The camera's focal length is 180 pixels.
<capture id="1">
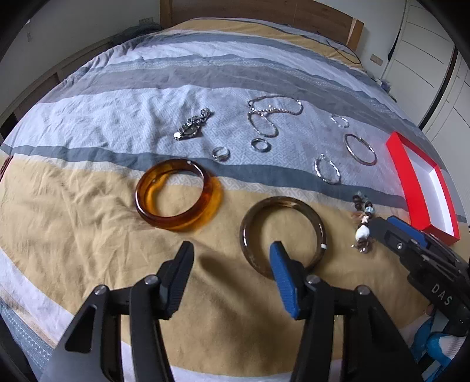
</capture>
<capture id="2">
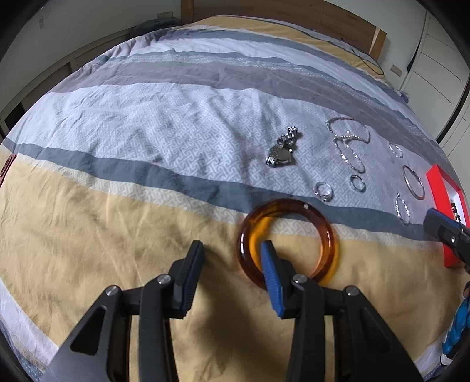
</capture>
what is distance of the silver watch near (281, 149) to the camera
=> 17.4 cm
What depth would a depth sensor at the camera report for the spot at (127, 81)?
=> 25.3 cm
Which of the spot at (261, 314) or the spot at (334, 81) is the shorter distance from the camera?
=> The spot at (261, 314)
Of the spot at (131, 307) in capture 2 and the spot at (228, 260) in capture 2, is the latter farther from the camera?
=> Yes
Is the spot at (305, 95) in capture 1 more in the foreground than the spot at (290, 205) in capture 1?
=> No
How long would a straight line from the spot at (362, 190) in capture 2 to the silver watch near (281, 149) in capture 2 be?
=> 9.9 cm
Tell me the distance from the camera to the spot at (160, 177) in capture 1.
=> 17.3 cm
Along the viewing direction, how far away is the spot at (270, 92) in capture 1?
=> 28.4 cm
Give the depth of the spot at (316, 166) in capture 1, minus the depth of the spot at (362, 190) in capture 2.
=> 3.6 cm
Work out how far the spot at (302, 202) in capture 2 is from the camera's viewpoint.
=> 13.8 cm
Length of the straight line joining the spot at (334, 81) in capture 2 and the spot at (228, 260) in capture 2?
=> 48.5 cm
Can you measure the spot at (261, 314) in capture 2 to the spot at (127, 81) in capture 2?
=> 40.5 cm
